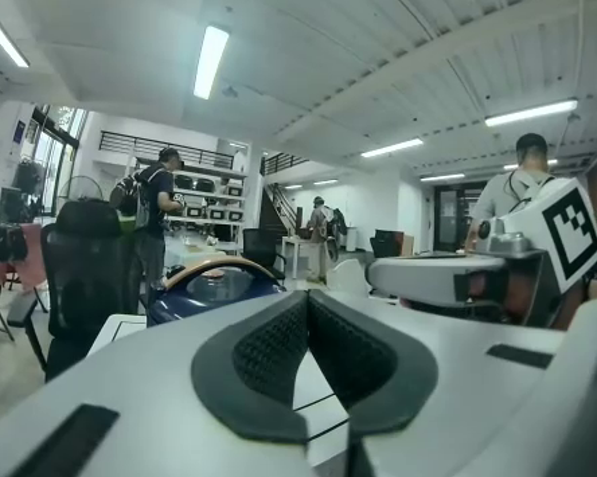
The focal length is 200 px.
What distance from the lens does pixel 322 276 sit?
3715 mm

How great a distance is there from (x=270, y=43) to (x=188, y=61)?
39.48 inches

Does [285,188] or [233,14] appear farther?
[285,188]

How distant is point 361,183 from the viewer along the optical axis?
501.8 cm

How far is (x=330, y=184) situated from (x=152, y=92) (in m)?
4.74

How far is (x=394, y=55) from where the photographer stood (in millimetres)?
1386

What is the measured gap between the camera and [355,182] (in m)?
5.12

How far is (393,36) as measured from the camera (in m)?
1.15

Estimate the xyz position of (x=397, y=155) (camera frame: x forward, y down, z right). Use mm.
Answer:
(4103, -1863, 2306)

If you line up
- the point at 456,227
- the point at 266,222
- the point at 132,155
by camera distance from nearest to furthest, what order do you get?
the point at 132,155 → the point at 456,227 → the point at 266,222

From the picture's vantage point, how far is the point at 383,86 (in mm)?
1739

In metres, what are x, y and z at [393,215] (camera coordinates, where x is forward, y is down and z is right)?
(4.619, -0.496, 2.298)

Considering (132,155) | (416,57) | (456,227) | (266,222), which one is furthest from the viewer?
(266,222)

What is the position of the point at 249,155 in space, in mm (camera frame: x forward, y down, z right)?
(3592, -1566, -958)

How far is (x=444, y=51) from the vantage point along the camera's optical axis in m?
1.05

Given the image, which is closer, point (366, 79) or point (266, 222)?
point (366, 79)

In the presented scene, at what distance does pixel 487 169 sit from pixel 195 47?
6400 mm

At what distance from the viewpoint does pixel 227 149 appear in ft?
26.27

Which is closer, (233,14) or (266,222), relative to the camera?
(233,14)

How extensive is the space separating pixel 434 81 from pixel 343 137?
2.10 m

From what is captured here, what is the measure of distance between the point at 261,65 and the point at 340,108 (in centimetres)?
117.5

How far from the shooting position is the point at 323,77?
74.57 inches

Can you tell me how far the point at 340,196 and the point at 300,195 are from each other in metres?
1.48
